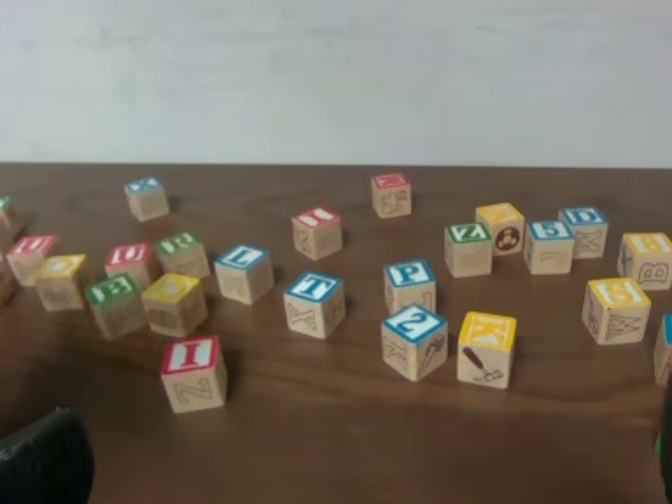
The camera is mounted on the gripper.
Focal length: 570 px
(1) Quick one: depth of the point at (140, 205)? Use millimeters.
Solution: 551 mm.
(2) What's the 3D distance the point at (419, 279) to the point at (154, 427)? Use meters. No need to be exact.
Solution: 0.18 m.
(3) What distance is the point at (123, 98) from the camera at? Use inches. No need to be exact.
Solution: 26 in.
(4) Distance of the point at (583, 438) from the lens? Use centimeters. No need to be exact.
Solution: 29 cm.
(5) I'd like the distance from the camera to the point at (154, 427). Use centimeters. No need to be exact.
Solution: 33 cm.
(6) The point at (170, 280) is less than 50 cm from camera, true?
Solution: Yep.
